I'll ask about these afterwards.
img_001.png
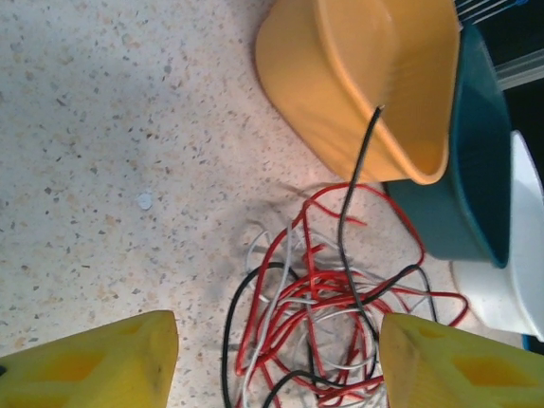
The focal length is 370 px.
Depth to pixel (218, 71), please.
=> The image puts pixel (218, 71) at a depth of 8.4 inches.
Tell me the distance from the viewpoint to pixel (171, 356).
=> The z-distance from the camera to pixel (171, 356) is 3.6 inches.
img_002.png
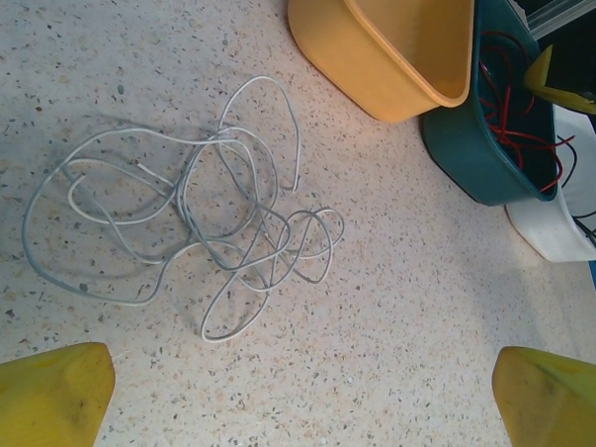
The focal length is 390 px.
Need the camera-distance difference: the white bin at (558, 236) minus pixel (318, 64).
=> From the camera, the white bin at (558, 236) is more distant than pixel (318, 64) by 5.6 inches.
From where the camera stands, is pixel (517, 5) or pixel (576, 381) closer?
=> Between pixel (517, 5) and pixel (576, 381), the lens is nearest to pixel (576, 381).
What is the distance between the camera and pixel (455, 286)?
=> The depth at pixel (455, 286) is 14.0 inches.
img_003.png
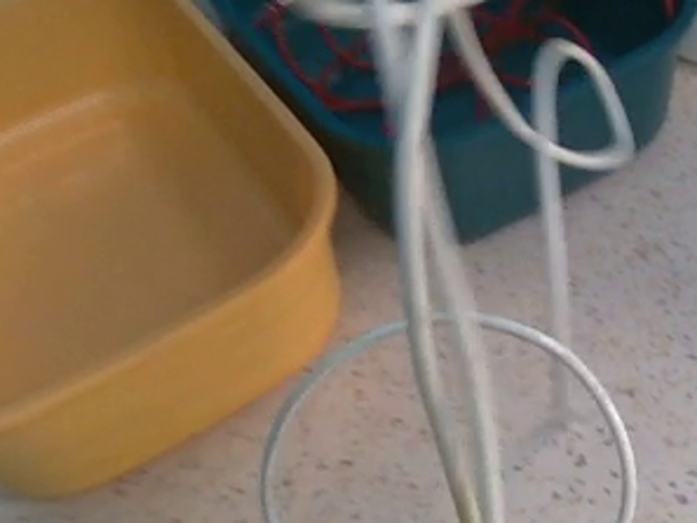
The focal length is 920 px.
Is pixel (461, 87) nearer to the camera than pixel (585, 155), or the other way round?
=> Looking at pixel (585, 155) and pixel (461, 87), what sits nearer the lens is pixel (585, 155).
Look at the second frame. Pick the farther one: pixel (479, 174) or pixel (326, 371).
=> Given pixel (479, 174) and pixel (326, 371), the farther one from the lens is pixel (479, 174).
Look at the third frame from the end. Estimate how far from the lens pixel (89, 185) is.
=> The depth at pixel (89, 185) is 6.1 inches.
